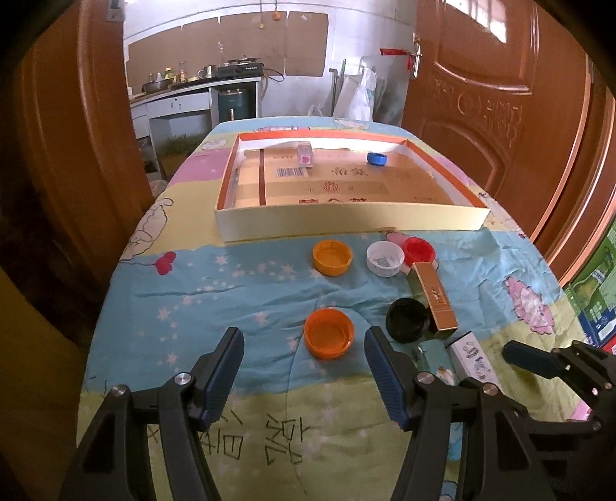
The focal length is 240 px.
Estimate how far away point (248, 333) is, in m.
0.14
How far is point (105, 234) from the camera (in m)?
0.16
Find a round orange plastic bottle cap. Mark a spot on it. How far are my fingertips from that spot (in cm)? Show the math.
Where the fingertips would meet: at (305, 330), depth ~ 13.1 cm
Round orange plastic bottle cap: at (332, 256), depth ~ 18.4 cm
Ahead = object depth - fingertip depth = 18.4 - 13.1 = 5.3 cm
Right of the fingertips ~ 2.1 cm
Down from the fingertips ~ -4.5 cm
Straight-line distance = sqrt(ahead**2 + right**2 + down**2) = sqrt(5.3**2 + 2.1**2 + (-4.5)**2) = 7.3 cm
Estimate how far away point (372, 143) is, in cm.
36.1
